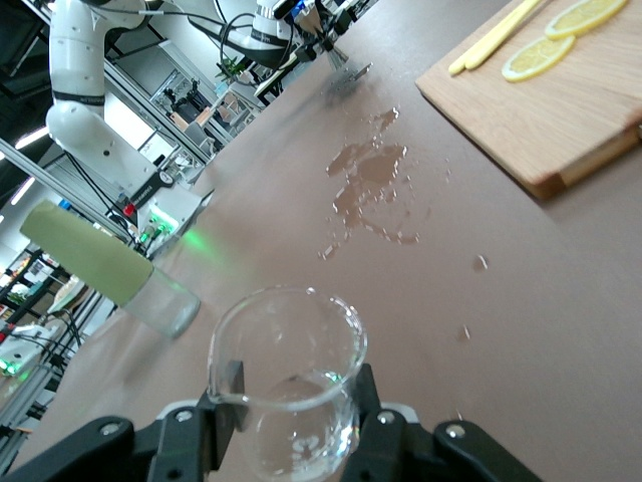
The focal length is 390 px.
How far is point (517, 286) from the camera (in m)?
0.22
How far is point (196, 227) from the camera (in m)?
0.95
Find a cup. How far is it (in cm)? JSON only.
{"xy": [295, 340], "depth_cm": 16.6}
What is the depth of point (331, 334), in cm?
16.3
